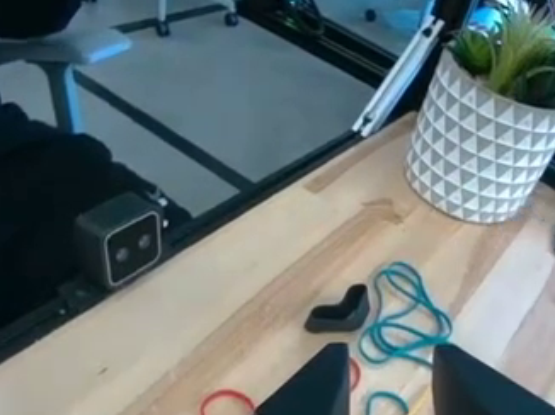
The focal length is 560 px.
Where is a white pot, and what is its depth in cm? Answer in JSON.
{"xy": [487, 138], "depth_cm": 46.6}
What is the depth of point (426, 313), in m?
0.426
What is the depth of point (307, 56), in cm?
264.9
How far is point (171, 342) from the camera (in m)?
0.348
